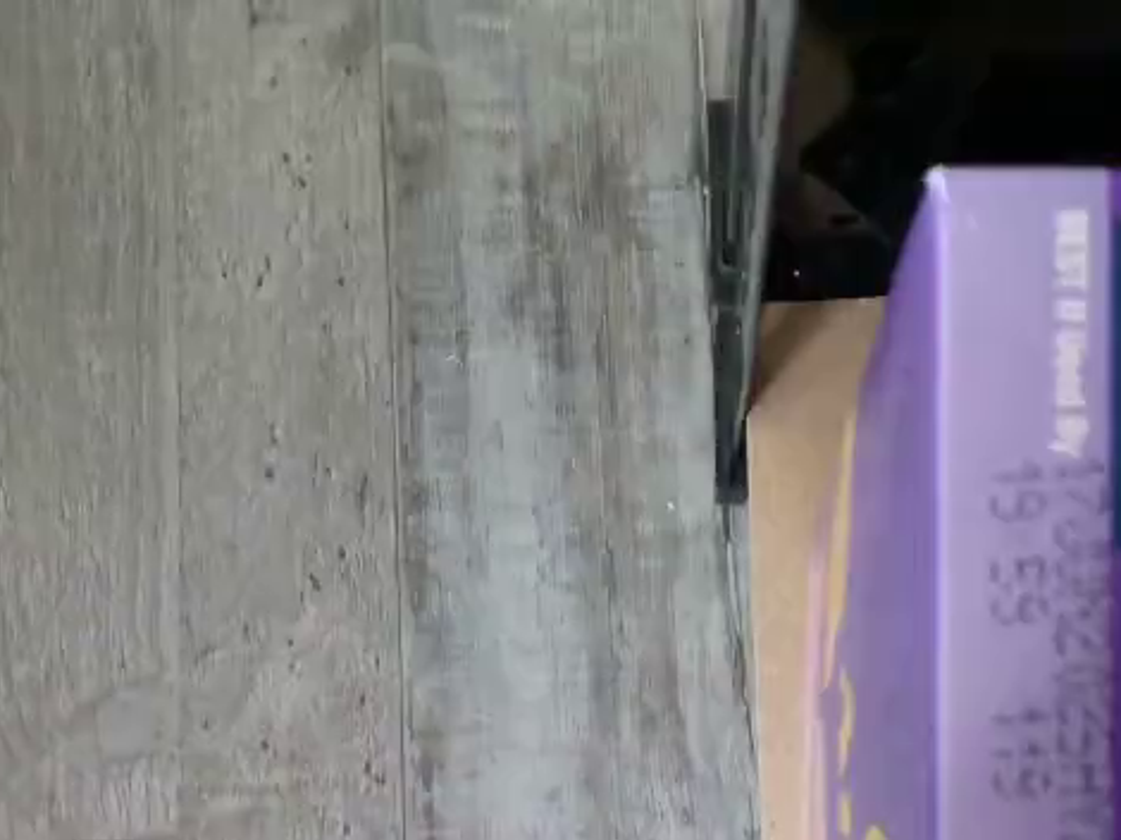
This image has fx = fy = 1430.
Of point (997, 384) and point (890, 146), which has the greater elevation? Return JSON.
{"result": "point (997, 384)"}
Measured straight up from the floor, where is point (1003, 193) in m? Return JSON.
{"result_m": 0.274}
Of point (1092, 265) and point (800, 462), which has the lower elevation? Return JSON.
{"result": "point (800, 462)"}
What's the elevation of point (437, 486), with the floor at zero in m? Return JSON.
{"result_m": 0.000}
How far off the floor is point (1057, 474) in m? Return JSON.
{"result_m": 0.275}
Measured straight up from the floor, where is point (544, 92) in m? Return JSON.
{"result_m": 0.000}
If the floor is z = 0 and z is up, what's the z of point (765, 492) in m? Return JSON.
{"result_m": 0.073}
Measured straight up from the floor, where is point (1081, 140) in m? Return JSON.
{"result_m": 0.132}
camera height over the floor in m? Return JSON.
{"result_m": 0.378}
